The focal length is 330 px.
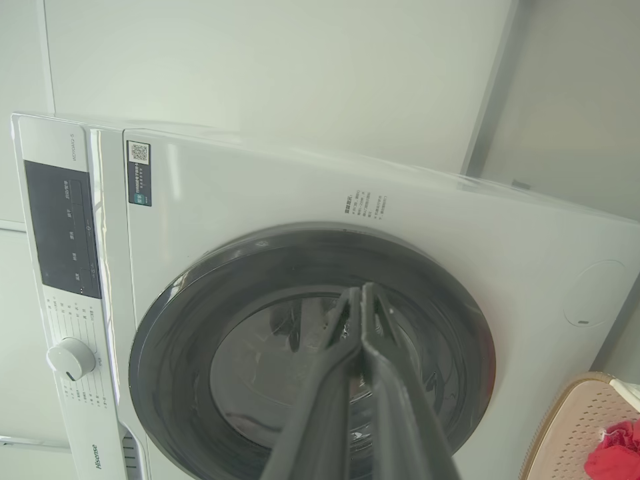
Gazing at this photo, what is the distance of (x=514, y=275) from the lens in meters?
0.405

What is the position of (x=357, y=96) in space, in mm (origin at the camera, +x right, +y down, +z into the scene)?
(91, -350, 823)

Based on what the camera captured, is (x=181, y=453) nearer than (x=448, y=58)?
Yes

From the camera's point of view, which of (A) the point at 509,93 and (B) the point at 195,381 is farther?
(A) the point at 509,93

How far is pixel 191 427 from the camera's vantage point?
43.2cm

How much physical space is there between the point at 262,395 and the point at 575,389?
45.1cm

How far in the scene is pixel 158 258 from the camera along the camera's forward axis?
1.230 feet

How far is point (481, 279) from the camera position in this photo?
1.315 ft

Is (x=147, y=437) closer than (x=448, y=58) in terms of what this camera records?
Yes

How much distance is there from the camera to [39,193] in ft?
1.095

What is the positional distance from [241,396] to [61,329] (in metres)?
0.233

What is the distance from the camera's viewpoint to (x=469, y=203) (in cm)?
36.6

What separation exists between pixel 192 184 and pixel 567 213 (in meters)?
0.446

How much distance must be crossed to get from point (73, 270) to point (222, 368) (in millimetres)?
209

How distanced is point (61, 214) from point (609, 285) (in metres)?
0.686

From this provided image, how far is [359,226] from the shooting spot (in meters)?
0.360

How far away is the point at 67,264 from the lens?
35.3cm

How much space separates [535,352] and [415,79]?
0.684m

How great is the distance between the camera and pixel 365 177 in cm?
35.0

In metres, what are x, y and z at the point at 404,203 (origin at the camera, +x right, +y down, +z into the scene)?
(0.093, -0.041, 0.361)

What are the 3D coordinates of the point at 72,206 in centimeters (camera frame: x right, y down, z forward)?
(-23.3, -3.1, 33.5)
